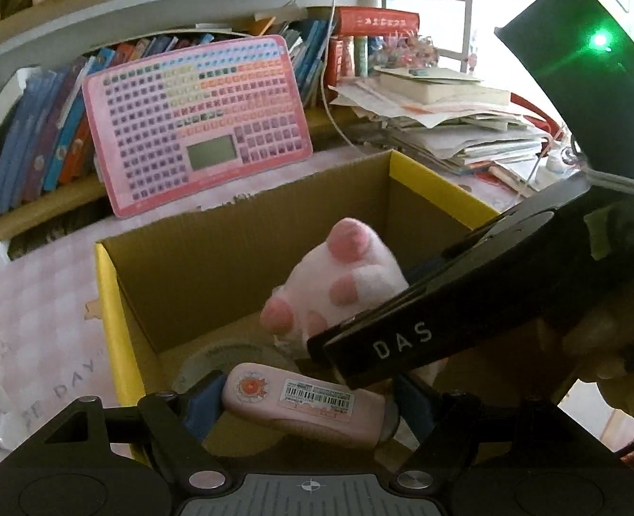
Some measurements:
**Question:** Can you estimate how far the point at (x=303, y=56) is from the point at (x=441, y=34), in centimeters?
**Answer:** Approximately 43.5 cm

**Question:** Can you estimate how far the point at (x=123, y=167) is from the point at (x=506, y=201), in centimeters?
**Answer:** Approximately 54.5 cm

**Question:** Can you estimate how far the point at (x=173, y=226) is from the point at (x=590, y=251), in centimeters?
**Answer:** Approximately 22.0 cm

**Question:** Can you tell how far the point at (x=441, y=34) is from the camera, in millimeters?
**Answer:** Approximately 736 mm

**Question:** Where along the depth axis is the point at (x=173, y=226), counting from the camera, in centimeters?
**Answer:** Approximately 21.8 cm

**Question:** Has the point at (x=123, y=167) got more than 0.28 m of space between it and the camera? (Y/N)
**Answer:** Y

